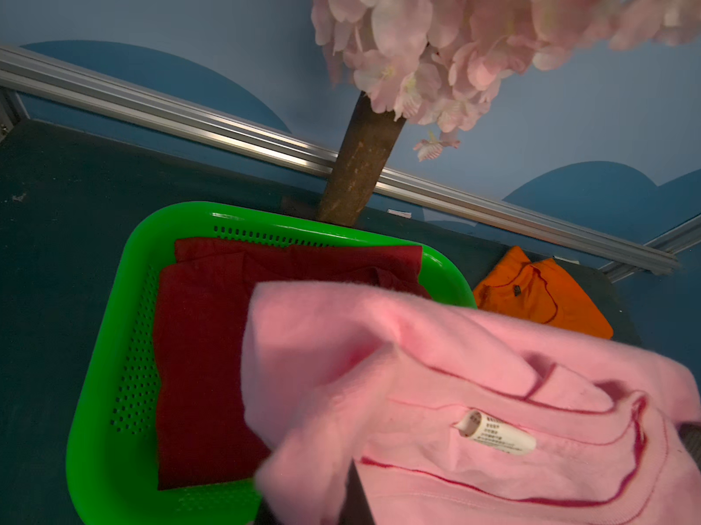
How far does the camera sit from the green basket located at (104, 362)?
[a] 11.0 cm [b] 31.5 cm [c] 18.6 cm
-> [c]
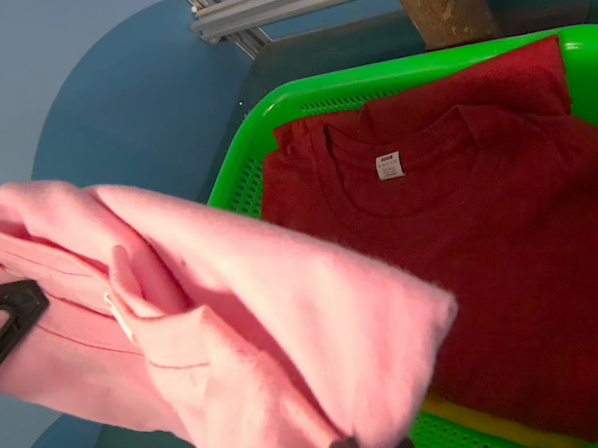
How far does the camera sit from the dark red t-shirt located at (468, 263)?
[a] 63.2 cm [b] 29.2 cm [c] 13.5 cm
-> [b]
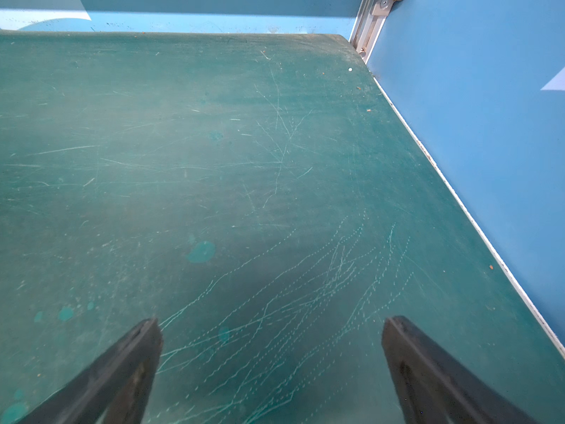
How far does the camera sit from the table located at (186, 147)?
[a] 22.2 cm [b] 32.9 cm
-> [a]
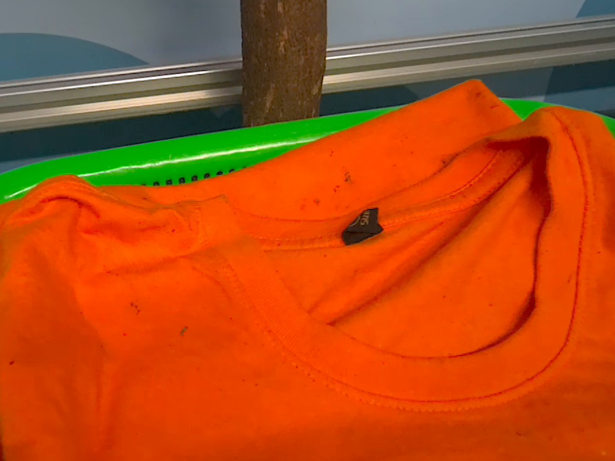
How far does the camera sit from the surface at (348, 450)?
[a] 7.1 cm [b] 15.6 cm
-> [b]
